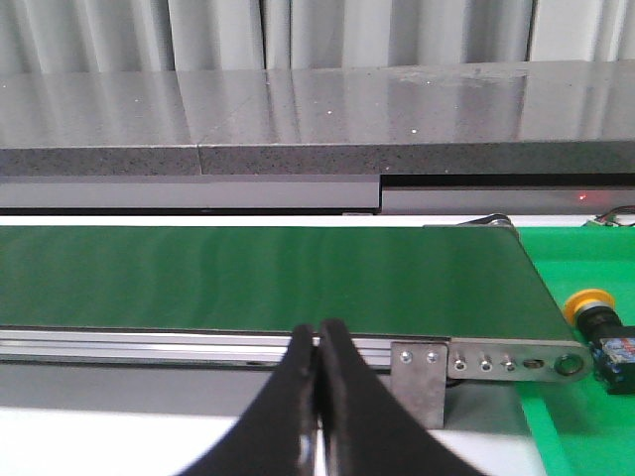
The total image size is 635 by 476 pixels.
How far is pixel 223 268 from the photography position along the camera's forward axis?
0.38 m

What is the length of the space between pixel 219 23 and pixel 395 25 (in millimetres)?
421

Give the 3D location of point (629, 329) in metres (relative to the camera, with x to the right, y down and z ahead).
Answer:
(0.221, 0.073, 0.346)

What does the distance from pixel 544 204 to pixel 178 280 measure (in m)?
0.45

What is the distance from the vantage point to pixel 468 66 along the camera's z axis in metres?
1.07

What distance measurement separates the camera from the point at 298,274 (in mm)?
362

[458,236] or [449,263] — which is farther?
[458,236]

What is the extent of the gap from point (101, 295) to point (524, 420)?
0.30 meters

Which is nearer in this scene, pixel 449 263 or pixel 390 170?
pixel 449 263

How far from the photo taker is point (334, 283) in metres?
0.35

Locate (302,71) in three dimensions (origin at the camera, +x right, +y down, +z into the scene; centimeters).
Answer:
(-2.9, -35.9, 113.8)

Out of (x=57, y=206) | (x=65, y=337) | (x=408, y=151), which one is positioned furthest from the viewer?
(x=57, y=206)

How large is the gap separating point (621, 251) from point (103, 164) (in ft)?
1.93

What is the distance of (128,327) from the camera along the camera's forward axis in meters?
0.31

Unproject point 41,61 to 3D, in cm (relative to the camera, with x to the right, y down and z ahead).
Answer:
(-70.1, -42.2, 126.5)

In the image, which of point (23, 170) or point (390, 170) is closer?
point (390, 170)

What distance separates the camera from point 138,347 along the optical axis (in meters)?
0.32

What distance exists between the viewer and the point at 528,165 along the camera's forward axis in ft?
1.83

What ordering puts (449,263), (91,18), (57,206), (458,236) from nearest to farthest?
(449,263) < (458,236) < (57,206) < (91,18)

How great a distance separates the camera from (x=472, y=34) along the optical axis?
1165 millimetres

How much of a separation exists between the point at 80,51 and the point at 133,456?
4.121 feet

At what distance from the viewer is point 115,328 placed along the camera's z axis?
0.31 metres

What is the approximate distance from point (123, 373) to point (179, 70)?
0.99 m
